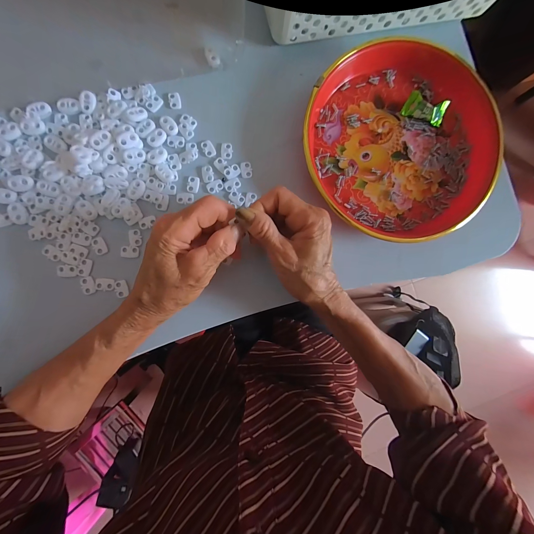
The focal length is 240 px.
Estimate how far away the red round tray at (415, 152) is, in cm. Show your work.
Endpoints: (402, 37), (402, 242)
True span ≈ 23.3 cm
Span in pixels = 242 − 37 = 205 px
Distance = focal length × true span ÷ span in pixels = 240 × 23.3 ÷ 205 = 27.3 cm
